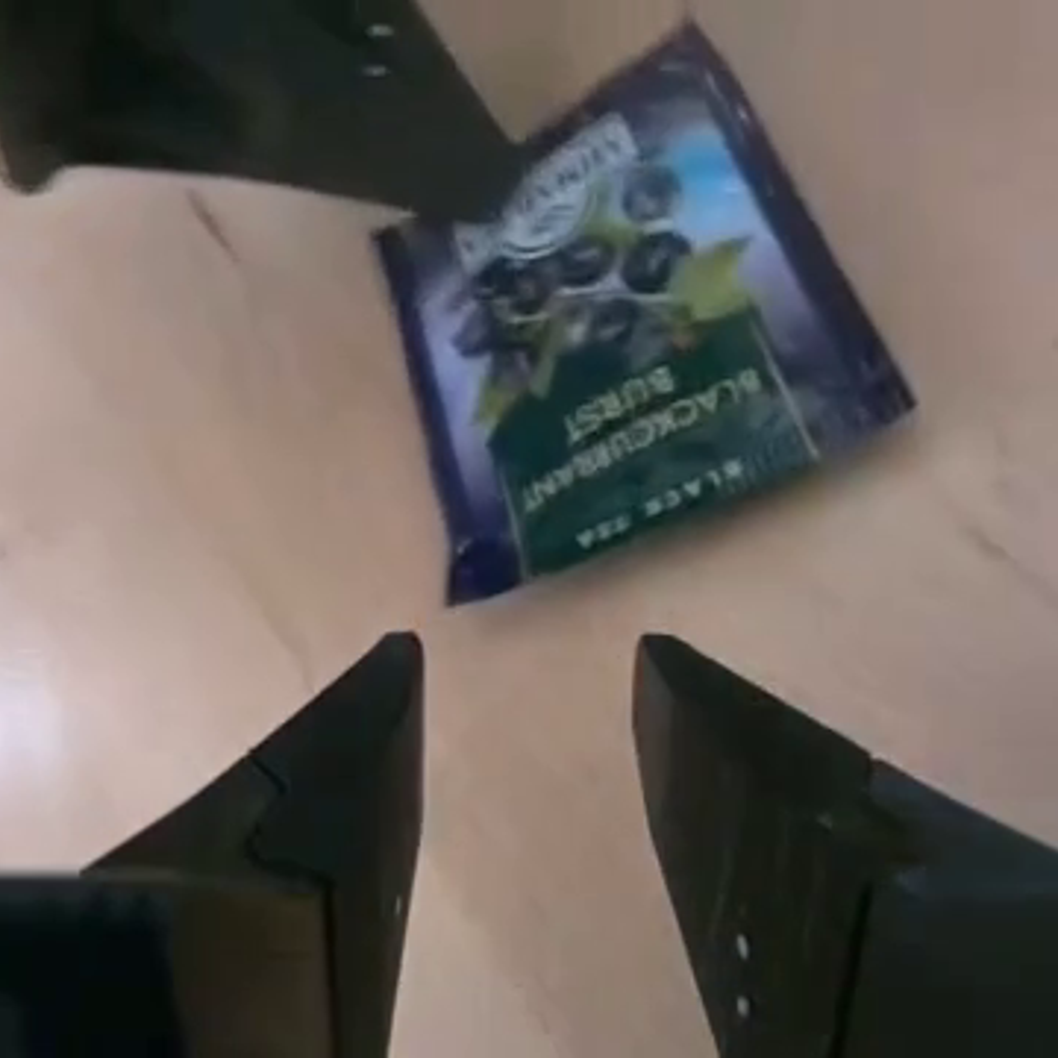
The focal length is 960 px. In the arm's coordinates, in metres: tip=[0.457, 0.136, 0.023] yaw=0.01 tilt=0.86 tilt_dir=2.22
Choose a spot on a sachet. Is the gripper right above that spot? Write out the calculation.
Sachet: pixel (648, 310)
Spot straight below the gripper: (639, 707)
Error right in the picture ≈ 0.007 m
Error up in the picture ≈ 0.057 m
Picture right, in the arm's axes = (cos(yaw), sin(yaw)) = (cos(0.01), sin(0.01)) = (1.000, 0.010)
Picture up, in the arm's axes = (-sin(yaw), cos(yaw)) = (-0.010, 1.000)
Move = error right × picture right + error up × picture up = 0.007 × (1.000, 0.010) + 0.057 × (-0.010, 1.000) = (0.006, 0.057) m
Target = tip + move = (0.457, 0.136) + (0.006, 0.057) = (0.463, 0.193) m
Distance to move = √(0.006² + 0.057²) = 0.057 m
Lined up (within 0.02 m)? 0.057 ≥ 0.02, so no
